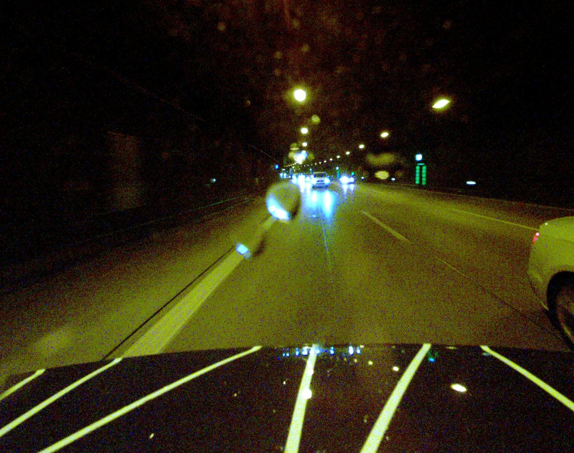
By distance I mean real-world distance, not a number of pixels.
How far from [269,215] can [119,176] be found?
20.7 ft

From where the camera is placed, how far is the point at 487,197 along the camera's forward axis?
1750 centimetres

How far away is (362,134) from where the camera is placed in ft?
88.4

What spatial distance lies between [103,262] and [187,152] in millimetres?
7519

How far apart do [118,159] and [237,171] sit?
45.7 ft

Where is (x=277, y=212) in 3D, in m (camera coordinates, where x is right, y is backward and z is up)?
(-0.39, -15.13, 0.63)

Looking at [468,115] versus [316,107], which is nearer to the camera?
[316,107]

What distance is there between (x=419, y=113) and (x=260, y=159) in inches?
713

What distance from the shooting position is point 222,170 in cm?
1893

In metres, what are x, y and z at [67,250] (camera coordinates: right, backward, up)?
(-4.63, -7.60, -0.48)

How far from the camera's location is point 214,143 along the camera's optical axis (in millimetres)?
17342

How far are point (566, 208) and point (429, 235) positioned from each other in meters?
5.73

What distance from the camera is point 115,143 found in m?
8.90

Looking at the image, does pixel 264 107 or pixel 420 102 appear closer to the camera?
pixel 420 102

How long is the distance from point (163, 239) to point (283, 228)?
3.50 meters

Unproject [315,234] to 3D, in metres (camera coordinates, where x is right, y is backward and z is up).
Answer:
(0.83, -9.31, -0.23)

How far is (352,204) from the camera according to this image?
17.4 metres

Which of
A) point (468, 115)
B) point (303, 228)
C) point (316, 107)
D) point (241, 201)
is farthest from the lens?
point (241, 201)

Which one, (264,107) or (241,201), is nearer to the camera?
(264,107)

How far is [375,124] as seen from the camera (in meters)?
21.0

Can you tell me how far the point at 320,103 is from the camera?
49.5ft

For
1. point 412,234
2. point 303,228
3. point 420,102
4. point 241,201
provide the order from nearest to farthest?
point 412,234 < point 303,228 < point 420,102 < point 241,201

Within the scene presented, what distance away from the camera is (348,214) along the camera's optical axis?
43.9 ft
